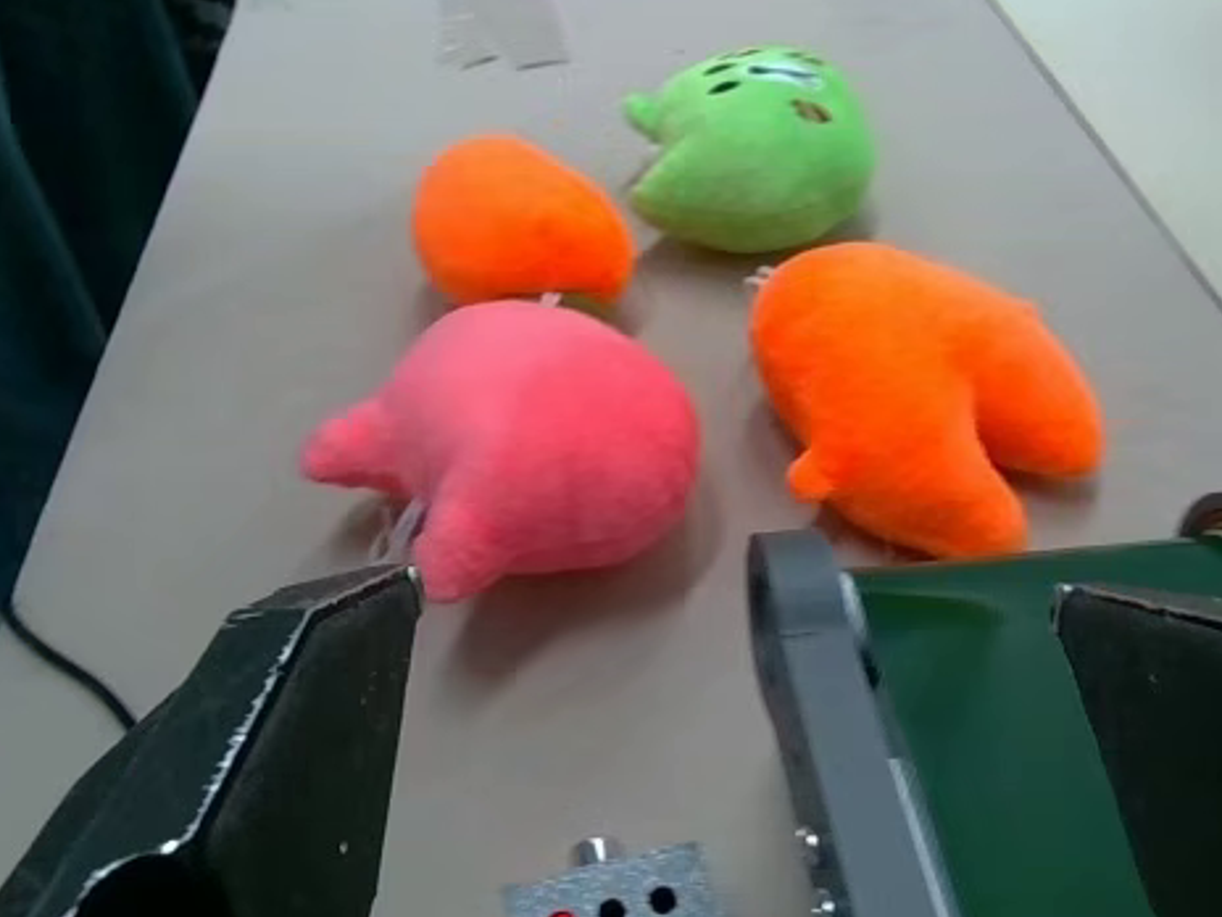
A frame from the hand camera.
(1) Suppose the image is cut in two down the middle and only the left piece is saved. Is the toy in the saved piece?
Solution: No.
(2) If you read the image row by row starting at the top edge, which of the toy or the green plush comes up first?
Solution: The green plush.
